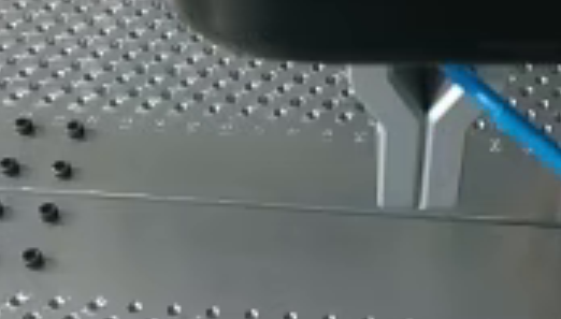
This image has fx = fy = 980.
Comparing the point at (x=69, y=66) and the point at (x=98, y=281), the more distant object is the point at (x=69, y=66).
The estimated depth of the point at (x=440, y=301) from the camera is 0.50 m.
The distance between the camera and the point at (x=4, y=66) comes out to 0.62 m.
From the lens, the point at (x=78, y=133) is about 0.58 m away.
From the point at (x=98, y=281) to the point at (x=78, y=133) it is 0.10 m.
